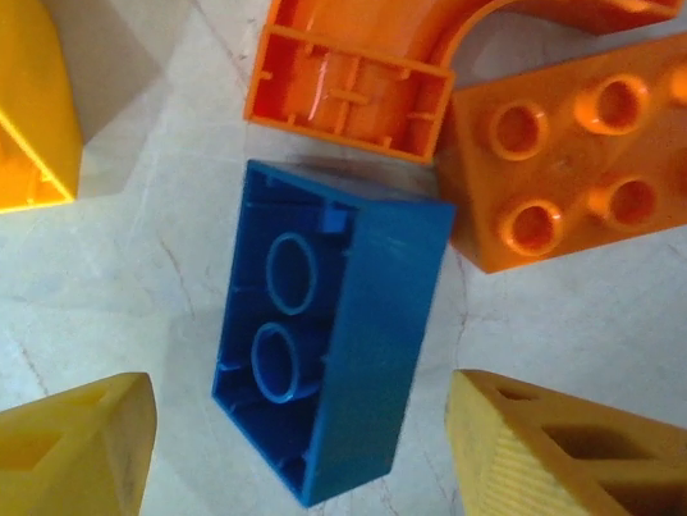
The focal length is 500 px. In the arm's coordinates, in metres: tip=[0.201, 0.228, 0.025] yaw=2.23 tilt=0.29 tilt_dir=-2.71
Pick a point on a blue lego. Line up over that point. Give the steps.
Blue lego: at (291, 375)
Spot straight below the gripper: (300, 400)
Offset right in the image ≈ -0.002 m
Offset up in the image ≈ 0.008 m
Image right, in the arm's axes = (cos(yaw), sin(yaw)) = (cos(2.23), sin(2.23)) = (-0.612, 0.790)
Image up, in the arm's axes = (-sin(yaw), cos(yaw)) = (-0.790, -0.612)
Move = offset right × image right + offset up × image up = -0.002 × (-0.612, 0.790) + 0.008 × (-0.790, -0.612) = (-0.005, -0.006) m
New position = tip + move = (0.201, 0.228) + (-0.005, -0.006) = (0.196, 0.222) m
Length of the move = √((-0.005)² + (-0.006)²) = 0.008 m
Lined up to begin with (within 0.02 m)? 0.008 < 0.02, so yes
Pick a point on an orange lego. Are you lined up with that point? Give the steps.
Orange lego: at (575, 156)
Spot straight below the gripper: (300, 400)
Offset right in the image ≈ 0.044 m
Offset up in the image ≈ 0.045 m
Image right, in the arm's axes = (cos(yaw), sin(yaw)) = (cos(2.23), sin(2.23)) = (-0.612, 0.790)
Image up, in the arm's axes = (-sin(yaw), cos(yaw)) = (-0.790, -0.612)
Move = offset right × image right + offset up × image up = 0.044 × (-0.612, 0.790) + 0.045 × (-0.790, -0.612) = (-0.062, 0.007) m
New position = tip + move = (0.201, 0.228) + (-0.062, 0.007) = (0.139, 0.235) m
Length of the move = √((-0.062)² + 0.007²) = 0.062 m
Lined up (within 0.02 m)? 0.062 ≥ 0.02, so no
